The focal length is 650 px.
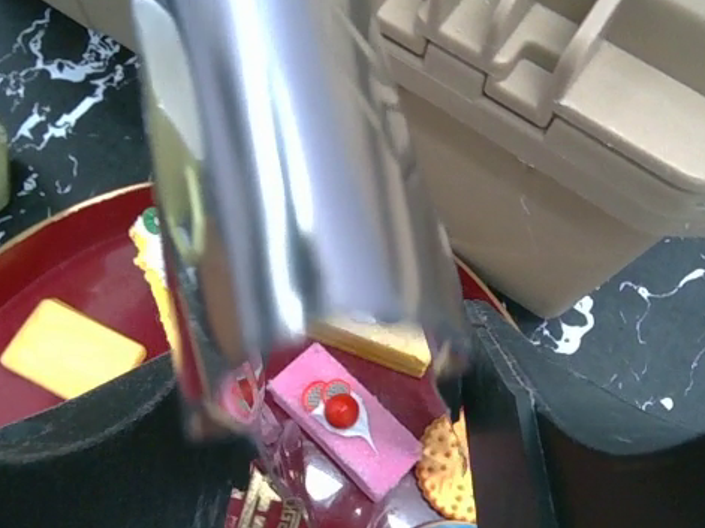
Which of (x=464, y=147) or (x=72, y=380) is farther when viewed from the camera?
(x=72, y=380)

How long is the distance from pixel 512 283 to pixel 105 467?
10.26 inches

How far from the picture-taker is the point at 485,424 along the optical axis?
4.08 inches

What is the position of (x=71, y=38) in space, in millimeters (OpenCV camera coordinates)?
(-165, -133, 385)

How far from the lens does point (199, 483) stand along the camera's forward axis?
0.096 m

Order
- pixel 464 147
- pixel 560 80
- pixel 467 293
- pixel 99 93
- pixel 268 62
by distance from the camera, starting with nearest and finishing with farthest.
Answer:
pixel 268 62 < pixel 560 80 < pixel 464 147 < pixel 467 293 < pixel 99 93

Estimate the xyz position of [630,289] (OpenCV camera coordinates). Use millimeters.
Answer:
(147, 13, 334)

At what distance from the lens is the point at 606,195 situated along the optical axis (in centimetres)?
17.0

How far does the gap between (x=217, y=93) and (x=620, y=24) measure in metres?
0.113

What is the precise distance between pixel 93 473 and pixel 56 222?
274 millimetres

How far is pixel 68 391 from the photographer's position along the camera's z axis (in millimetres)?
294

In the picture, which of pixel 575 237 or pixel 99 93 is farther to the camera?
pixel 99 93

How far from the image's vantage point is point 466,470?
0.284 m

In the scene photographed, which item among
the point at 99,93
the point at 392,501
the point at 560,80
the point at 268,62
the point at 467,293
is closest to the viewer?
the point at 268,62

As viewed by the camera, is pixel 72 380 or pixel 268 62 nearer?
pixel 268 62

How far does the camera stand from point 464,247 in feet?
1.002

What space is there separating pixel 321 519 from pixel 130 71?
0.265 meters

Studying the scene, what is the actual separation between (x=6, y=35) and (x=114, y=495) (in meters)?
0.395

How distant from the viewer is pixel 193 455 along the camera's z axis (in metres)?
0.094

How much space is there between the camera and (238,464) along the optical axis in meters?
0.122

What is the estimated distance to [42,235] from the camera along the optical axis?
311 mm

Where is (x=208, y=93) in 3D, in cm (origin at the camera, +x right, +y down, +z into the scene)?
(-1.7, -2.1, 7.9)

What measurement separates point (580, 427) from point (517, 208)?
0.181 m
